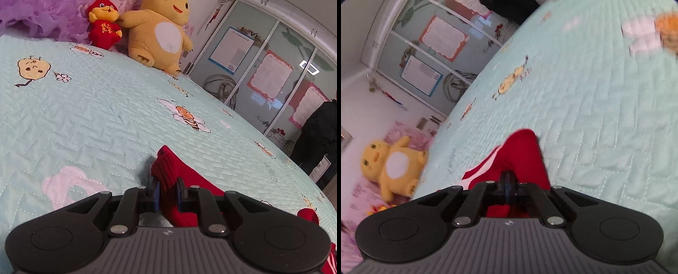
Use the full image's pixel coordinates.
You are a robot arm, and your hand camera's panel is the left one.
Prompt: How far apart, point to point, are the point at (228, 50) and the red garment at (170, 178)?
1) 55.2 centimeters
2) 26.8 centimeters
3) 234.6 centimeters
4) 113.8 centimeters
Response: 3) 234.6 centimeters

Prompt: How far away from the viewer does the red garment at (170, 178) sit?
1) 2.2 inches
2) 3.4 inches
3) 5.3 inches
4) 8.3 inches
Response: 3) 5.3 inches

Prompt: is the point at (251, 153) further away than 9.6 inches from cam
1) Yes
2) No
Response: 1) Yes

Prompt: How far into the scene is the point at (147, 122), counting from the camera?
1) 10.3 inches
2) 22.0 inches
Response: 1) 10.3 inches

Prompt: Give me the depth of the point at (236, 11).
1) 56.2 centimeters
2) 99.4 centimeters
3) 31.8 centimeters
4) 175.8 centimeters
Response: 4) 175.8 centimeters

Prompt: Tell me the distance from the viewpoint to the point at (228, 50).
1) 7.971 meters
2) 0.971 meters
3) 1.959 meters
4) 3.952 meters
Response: 3) 1.959 meters

